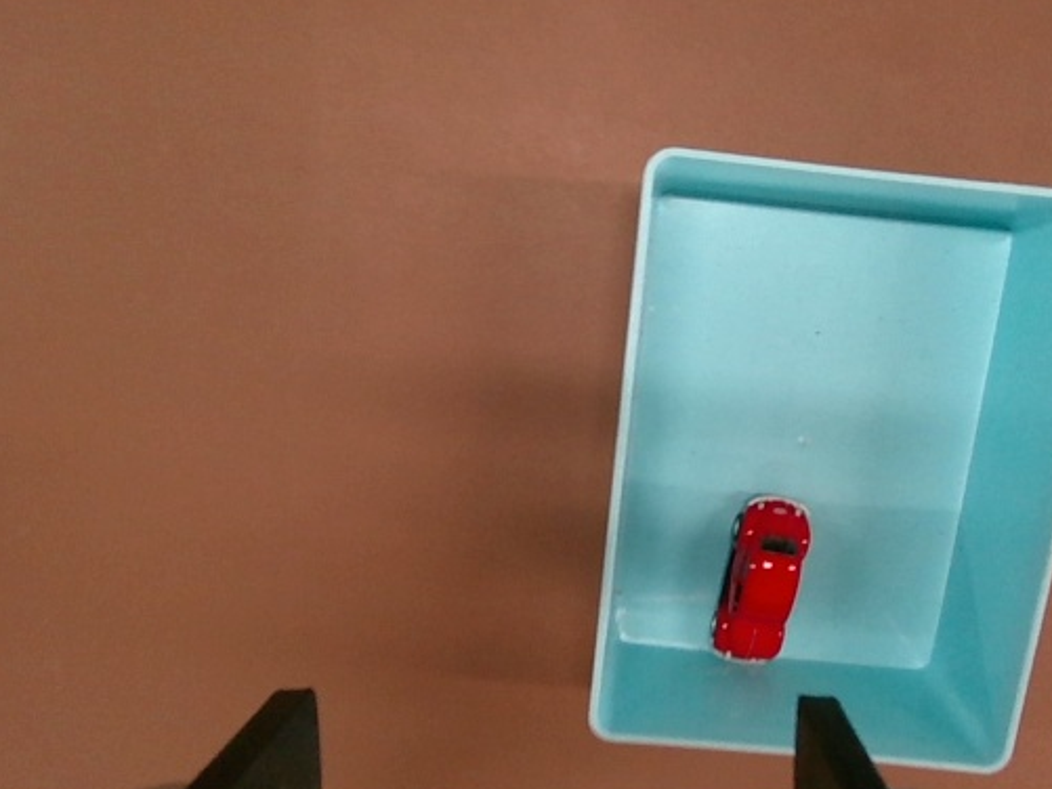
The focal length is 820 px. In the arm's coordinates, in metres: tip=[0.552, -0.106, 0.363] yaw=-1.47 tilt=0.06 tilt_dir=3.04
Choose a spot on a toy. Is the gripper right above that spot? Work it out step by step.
Toy: at (761, 578)
Where the gripper would land: (602, 416)
Offset right in the image: about 0.096 m
Offset up in the image: about -0.094 m
Image right, in the arm's axes = (cos(yaw), sin(yaw)) = (cos(-1.47), sin(-1.47)) = (0.101, -0.995)
Image up, in the arm's axes = (-sin(yaw), cos(yaw)) = (0.995, 0.101)
Move = offset right * image right + offset up * image up = 0.096 * (0.101, -0.995) + (-0.094) * (0.995, 0.101) = (-0.084, -0.105) m
New position = tip + move = (0.552, -0.106) + (-0.084, -0.105) = (0.468, -0.211) m
Distance to move = sqrt((-0.084)^2 + (-0.105)^2) = 0.134 m
Lined up (within 0.02 m)? 0.134 >= 0.02, so no
